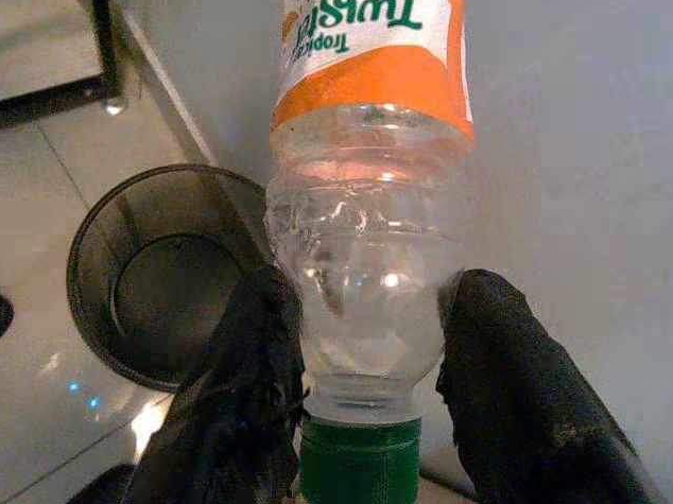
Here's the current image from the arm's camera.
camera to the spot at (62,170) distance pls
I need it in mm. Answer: 728
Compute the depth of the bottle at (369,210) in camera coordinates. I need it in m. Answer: 0.09
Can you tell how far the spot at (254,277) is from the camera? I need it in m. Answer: 0.09
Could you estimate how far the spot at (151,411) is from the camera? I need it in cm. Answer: 70
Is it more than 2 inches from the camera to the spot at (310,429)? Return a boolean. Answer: true
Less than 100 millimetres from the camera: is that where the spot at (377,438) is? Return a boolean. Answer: true
